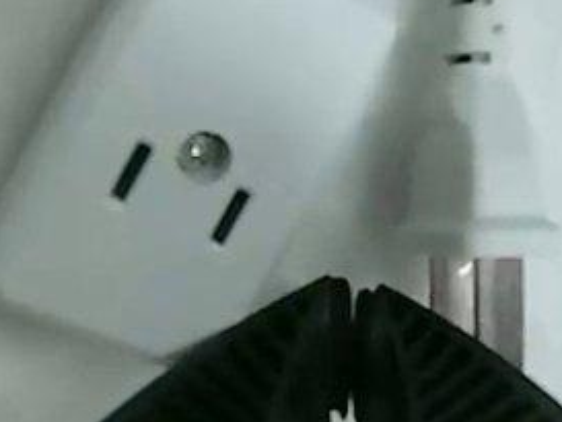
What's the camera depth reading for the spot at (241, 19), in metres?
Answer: approx. 0.102 m
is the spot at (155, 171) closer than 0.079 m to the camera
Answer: no
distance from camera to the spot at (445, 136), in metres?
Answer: approx. 0.122 m
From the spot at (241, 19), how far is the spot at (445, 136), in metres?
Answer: approx. 0.035 m
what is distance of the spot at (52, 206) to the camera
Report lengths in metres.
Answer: approx. 0.101 m
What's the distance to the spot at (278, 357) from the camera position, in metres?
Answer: approx. 0.110 m
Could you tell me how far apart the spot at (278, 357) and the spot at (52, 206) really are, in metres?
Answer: approx. 0.031 m
